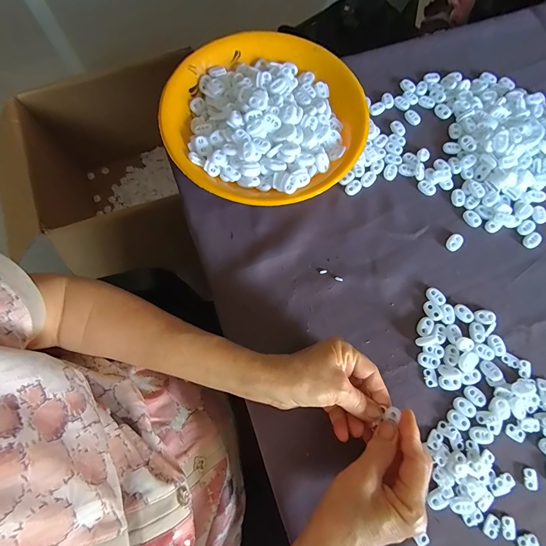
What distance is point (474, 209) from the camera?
0.405m

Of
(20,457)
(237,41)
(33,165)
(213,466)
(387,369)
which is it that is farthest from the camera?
(33,165)

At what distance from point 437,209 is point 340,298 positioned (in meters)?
0.170

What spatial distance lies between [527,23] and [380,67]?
0.257 metres

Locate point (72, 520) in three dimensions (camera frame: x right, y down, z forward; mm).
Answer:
(-114, 141, 187)

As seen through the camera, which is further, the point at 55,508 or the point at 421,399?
the point at 421,399

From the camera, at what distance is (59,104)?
79.3 cm

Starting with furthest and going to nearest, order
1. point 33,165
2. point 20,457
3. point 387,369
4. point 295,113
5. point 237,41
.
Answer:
point 33,165
point 237,41
point 295,113
point 387,369
point 20,457

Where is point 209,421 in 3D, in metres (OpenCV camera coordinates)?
(-0.064, 0.151, 0.334)

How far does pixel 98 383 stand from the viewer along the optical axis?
293 mm

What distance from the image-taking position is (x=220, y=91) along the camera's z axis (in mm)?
412

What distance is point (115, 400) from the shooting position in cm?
29.0

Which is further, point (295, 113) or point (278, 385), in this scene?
point (295, 113)

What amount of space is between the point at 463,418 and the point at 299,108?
0.385 meters

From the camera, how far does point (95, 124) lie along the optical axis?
2.892 feet

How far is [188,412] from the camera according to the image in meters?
0.321

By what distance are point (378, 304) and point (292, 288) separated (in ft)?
0.323

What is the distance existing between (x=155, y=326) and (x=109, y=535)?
145 mm

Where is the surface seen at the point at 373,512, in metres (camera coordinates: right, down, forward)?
(0.074, 0.176, 0.242)

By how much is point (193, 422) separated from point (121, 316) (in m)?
0.124

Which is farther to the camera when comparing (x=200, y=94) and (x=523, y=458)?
(x=200, y=94)

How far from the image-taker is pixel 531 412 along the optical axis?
338 mm

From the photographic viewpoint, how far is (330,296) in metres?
0.370
